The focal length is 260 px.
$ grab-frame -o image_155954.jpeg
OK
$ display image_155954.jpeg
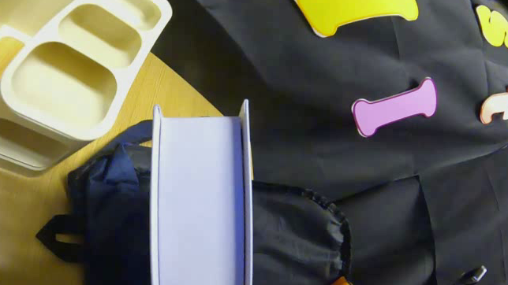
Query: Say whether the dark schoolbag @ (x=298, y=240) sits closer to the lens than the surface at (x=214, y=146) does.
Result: no
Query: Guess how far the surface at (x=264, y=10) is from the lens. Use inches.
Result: 16.7 inches
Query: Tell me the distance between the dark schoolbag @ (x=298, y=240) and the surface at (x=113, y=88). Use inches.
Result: 11.3 inches
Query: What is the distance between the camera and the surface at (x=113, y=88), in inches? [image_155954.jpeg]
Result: 7.3 inches
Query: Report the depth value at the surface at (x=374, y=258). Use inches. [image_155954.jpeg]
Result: 31.7 inches
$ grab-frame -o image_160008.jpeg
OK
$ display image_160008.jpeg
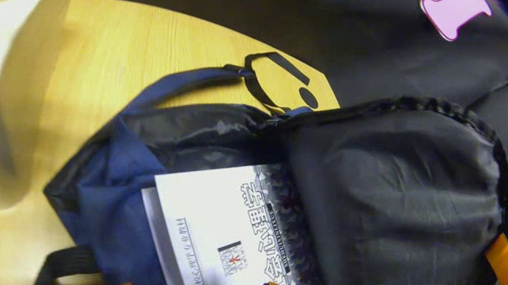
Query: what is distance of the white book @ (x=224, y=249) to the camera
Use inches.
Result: 6.7 inches
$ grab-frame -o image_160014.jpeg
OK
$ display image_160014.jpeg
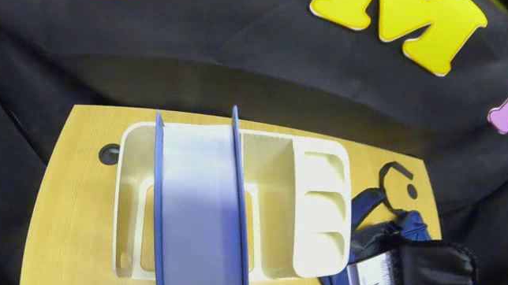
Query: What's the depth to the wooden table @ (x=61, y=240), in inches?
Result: 12.4 inches
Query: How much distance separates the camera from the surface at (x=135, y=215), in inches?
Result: 14.9 inches
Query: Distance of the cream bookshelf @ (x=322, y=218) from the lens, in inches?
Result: 13.5 inches
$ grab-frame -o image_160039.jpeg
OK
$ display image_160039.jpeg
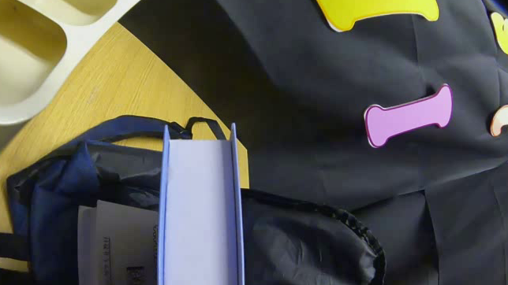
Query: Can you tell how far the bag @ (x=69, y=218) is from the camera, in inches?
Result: 6.4 inches
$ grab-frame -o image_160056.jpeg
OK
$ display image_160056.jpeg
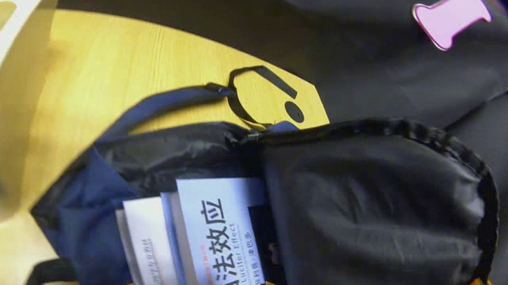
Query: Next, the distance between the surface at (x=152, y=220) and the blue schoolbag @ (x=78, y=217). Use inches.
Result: 2.5 inches
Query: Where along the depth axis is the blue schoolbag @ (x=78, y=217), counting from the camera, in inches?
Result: 5.9 inches
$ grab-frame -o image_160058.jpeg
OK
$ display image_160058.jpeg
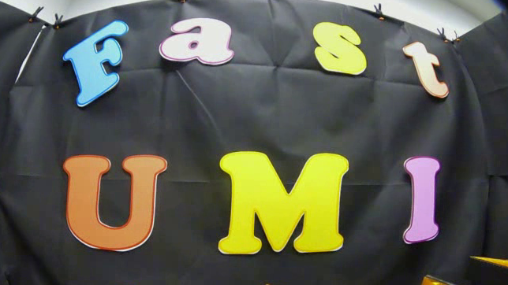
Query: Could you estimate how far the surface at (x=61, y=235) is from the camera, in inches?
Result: 18.2 inches
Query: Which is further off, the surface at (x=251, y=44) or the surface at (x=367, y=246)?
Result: the surface at (x=251, y=44)
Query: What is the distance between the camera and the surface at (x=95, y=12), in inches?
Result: 28.0 inches
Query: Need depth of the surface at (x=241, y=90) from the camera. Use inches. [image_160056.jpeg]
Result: 16.6 inches
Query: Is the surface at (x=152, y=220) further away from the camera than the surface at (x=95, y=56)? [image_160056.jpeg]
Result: no
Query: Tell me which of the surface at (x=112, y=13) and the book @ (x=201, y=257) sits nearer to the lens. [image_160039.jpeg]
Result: the book @ (x=201, y=257)
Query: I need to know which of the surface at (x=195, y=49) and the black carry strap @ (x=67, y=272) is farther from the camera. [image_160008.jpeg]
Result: the surface at (x=195, y=49)
